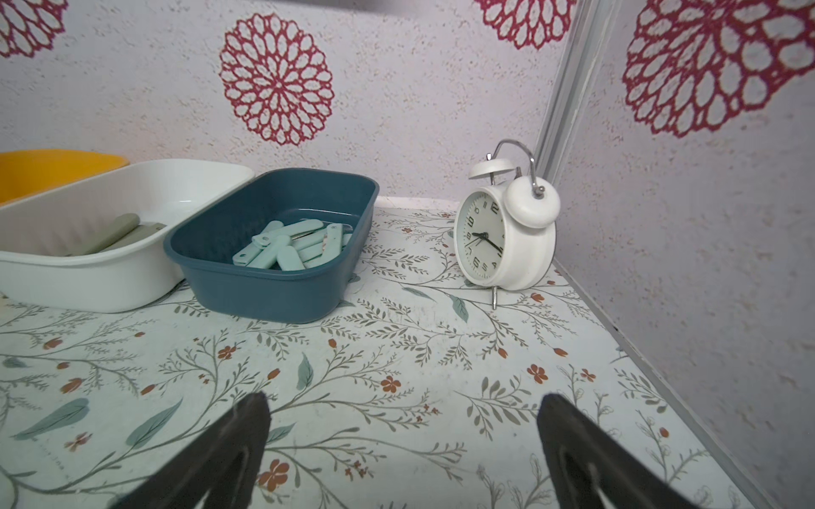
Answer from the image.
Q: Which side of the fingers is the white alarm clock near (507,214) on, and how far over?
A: 9.4 cm to the right
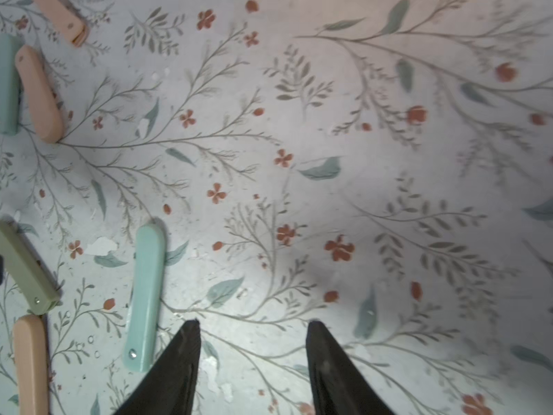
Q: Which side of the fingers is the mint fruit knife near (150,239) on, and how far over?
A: 7.8 cm to the left
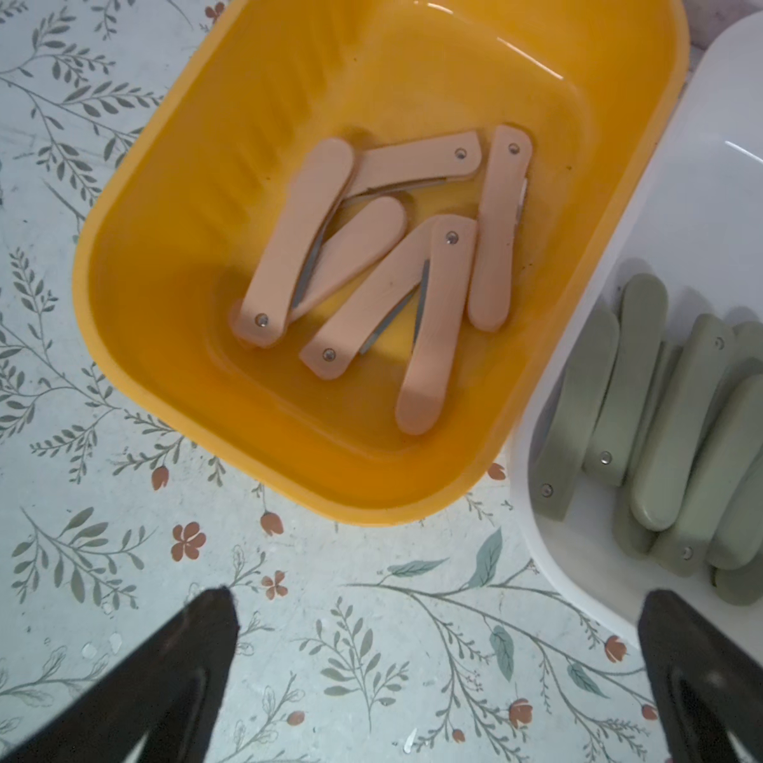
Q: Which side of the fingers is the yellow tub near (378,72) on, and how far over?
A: 3.5 cm to the left
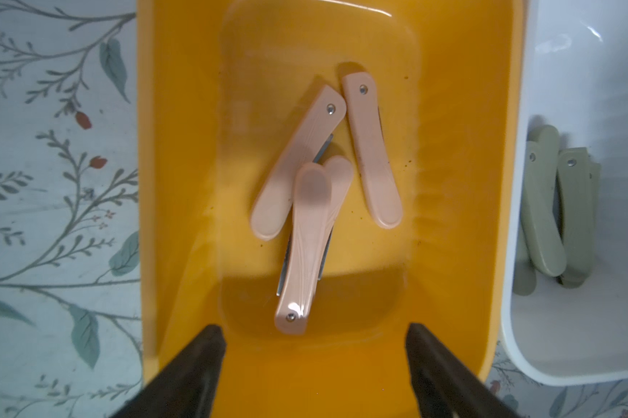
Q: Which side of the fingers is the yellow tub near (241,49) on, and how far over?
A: 4.5 cm to the left
